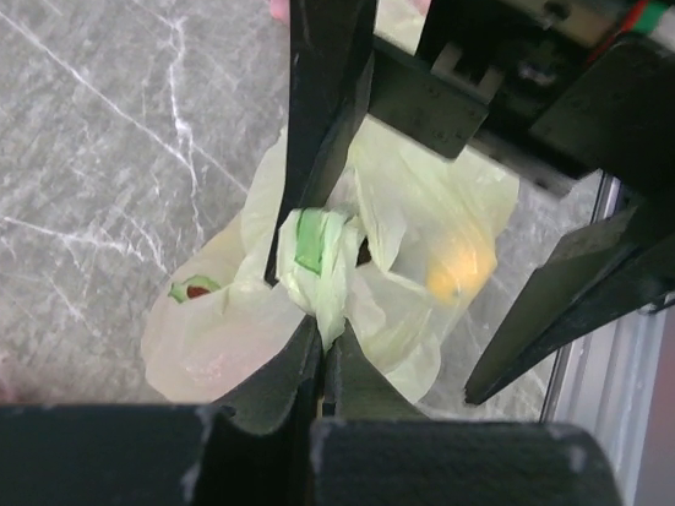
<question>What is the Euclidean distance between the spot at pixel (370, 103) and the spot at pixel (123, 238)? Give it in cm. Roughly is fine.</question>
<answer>33 centimetres</answer>
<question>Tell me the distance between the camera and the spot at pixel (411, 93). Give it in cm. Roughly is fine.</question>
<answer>16 centimetres</answer>
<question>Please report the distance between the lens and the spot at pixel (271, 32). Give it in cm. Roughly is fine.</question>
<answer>56 centimetres</answer>
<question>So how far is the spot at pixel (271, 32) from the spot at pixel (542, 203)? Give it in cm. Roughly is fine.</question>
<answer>36 centimetres</answer>
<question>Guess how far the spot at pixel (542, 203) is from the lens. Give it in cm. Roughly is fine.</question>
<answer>52 centimetres</answer>
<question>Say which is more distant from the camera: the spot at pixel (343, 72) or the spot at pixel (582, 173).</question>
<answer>the spot at pixel (582, 173)</answer>
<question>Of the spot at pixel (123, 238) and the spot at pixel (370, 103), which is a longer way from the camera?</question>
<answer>the spot at pixel (123, 238)</answer>
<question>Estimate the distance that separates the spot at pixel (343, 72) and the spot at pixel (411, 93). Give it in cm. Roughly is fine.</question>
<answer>4 centimetres</answer>
